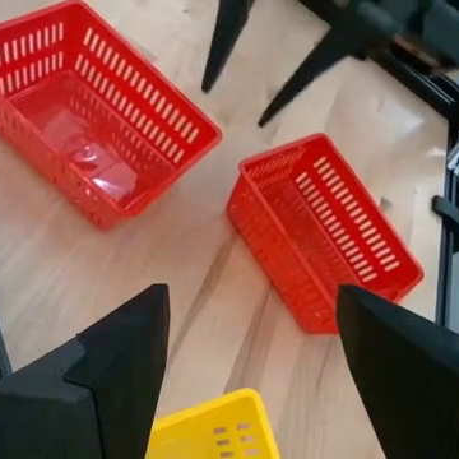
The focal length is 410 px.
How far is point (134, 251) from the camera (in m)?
0.298
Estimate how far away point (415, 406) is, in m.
0.071
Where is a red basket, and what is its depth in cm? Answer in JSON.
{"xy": [72, 94], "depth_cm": 33.2}
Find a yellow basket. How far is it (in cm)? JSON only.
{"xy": [221, 429], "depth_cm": 23.8}
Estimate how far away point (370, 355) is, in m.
0.087
